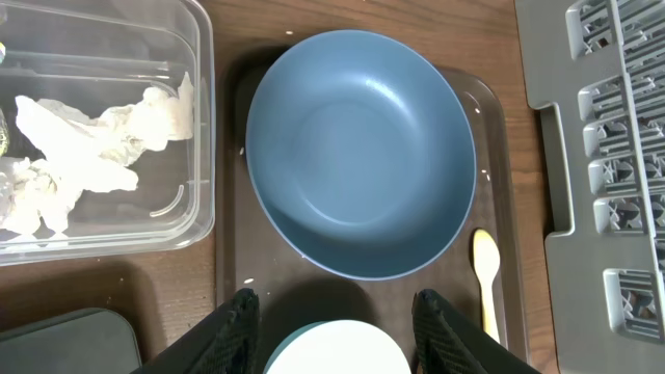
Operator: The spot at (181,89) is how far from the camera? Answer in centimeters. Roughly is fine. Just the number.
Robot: 22
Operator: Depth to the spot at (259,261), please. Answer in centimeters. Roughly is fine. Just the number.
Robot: 27
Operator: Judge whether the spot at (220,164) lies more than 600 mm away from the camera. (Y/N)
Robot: N
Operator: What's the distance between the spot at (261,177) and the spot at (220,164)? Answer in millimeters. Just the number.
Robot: 42
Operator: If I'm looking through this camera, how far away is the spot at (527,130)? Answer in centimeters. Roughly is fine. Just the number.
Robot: 40
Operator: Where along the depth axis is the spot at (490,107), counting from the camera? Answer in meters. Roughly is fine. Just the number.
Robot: 0.38
